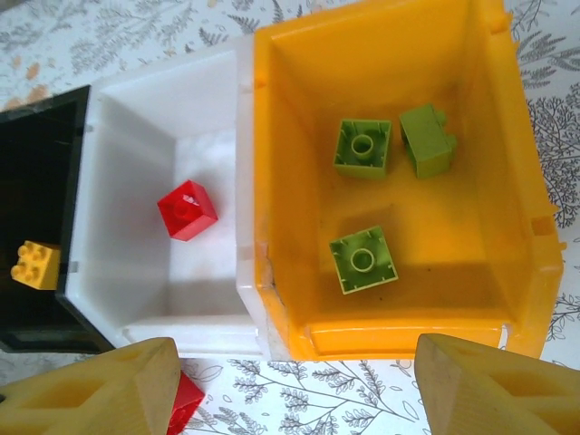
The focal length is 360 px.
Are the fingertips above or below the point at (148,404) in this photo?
Above.
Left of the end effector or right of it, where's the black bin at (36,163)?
Left.
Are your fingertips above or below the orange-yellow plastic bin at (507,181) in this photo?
Below.
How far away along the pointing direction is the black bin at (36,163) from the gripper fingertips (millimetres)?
Approximately 227 mm.
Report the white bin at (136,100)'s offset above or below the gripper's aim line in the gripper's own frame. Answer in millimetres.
Up 43 mm.
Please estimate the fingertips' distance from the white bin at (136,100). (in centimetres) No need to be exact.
Approximately 21 cm.
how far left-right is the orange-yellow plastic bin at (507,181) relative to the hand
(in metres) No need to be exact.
Right 0.09 m.
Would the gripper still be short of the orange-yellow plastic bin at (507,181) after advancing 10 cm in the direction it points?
No.
